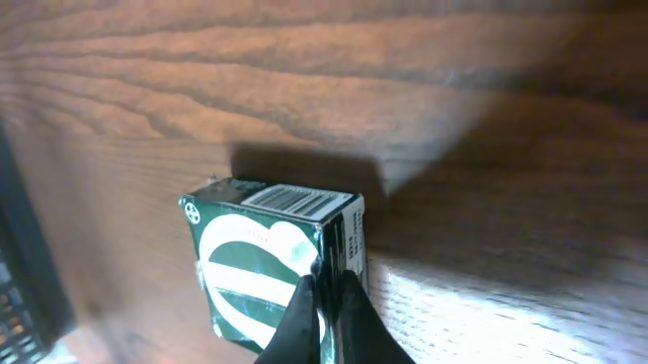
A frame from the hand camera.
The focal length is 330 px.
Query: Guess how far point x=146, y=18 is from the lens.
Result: 139 millimetres.
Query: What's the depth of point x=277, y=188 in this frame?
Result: 114 millimetres.
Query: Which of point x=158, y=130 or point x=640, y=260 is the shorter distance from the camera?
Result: Point x=640, y=260.
